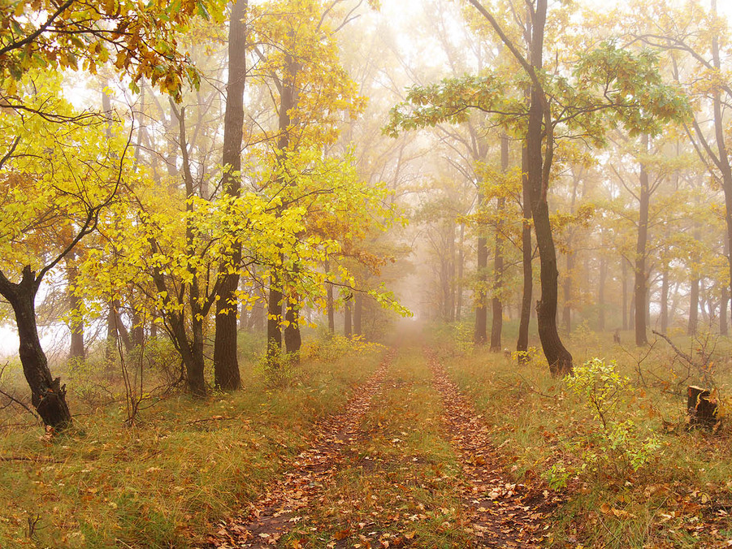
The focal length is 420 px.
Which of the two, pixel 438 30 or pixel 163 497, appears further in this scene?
pixel 438 30

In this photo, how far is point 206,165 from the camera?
1363 centimetres

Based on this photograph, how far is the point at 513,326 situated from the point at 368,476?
22406 mm

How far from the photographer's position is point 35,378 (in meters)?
5.77

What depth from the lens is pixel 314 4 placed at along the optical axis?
9.69 metres

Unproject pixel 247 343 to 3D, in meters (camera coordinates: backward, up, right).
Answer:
(-17.14, -2.81, -4.78)

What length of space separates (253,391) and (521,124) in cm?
852

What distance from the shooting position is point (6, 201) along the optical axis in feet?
27.4

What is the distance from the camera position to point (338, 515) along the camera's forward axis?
4.45 metres

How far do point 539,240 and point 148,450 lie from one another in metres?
8.47

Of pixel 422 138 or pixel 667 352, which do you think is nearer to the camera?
pixel 667 352

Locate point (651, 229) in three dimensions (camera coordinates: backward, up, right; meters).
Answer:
(-26.71, 2.92, 18.54)

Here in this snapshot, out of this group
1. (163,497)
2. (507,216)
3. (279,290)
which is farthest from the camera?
(507,216)

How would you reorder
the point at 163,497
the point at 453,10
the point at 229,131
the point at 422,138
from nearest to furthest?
1. the point at 163,497
2. the point at 229,131
3. the point at 453,10
4. the point at 422,138

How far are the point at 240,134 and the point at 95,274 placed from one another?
13.7 feet

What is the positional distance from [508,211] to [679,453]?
9862 mm

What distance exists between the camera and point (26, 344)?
567 centimetres

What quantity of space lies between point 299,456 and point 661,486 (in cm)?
447

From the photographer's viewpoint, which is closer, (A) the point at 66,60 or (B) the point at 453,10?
(A) the point at 66,60

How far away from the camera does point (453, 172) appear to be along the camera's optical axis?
83.3 feet

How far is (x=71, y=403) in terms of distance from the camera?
843 centimetres

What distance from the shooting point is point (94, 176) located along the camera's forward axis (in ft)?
23.0

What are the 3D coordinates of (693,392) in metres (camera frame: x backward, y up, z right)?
(-5.40, -1.55, 4.31)
